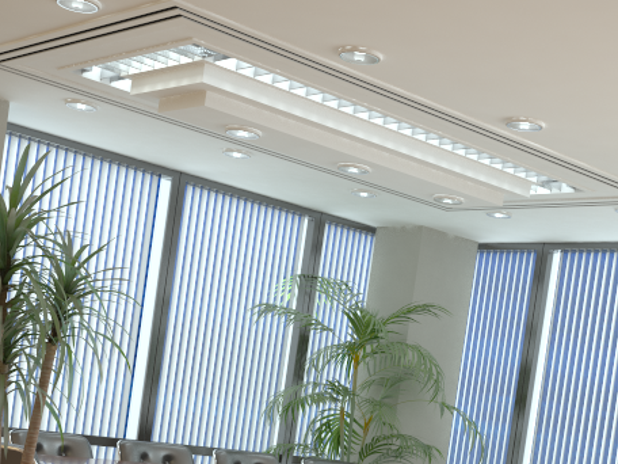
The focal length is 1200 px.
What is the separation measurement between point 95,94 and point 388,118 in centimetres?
185

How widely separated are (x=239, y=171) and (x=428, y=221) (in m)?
2.02

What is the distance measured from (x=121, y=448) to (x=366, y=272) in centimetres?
428

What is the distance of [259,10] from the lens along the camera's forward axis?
18.9 feet

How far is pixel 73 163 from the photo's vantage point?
31.7 ft

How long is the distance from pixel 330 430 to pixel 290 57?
16.1 ft

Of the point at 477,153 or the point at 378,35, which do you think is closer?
the point at 378,35

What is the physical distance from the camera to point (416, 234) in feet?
36.8

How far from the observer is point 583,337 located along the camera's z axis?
35.5 ft

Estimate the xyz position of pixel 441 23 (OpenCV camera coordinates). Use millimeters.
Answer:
(586, -908, 5584)

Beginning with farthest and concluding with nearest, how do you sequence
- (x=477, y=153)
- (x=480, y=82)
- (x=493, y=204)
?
1. (x=493, y=204)
2. (x=477, y=153)
3. (x=480, y=82)

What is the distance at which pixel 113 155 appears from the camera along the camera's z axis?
972 centimetres

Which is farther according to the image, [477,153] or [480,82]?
[477,153]

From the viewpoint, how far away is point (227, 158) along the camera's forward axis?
9307mm

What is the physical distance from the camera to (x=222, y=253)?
34.9ft

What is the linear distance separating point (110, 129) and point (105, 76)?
1457 millimetres

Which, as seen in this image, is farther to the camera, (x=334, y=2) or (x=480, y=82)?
(x=480, y=82)

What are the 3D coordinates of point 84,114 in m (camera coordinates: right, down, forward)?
(-1.55, -0.79, 8.49)

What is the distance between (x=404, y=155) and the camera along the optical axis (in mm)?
7872

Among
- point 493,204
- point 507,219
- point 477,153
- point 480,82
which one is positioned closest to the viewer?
point 480,82

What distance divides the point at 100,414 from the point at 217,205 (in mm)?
2105

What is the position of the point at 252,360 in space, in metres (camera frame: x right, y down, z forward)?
(-0.51, 1.15, 10.83)

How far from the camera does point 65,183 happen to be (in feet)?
31.3
